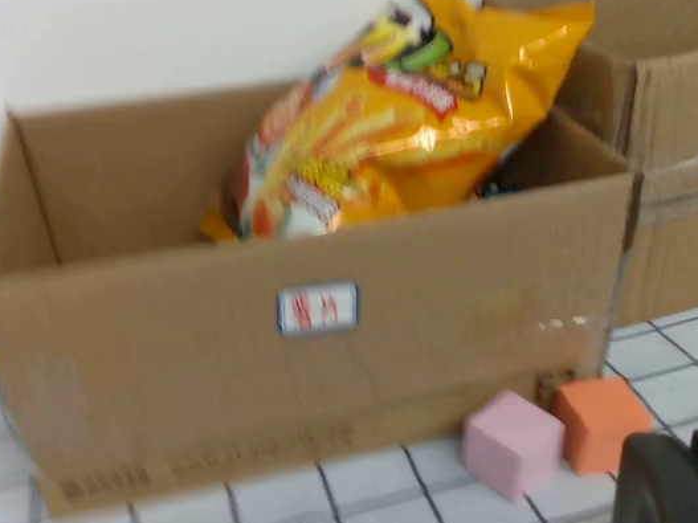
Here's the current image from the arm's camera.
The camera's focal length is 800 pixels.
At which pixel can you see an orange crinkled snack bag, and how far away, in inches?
(383, 113), 17.2 inches

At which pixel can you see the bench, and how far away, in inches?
This photo doesn't show any bench.

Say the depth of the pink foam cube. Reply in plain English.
The pink foam cube appears at a camera distance of 15.5 inches.

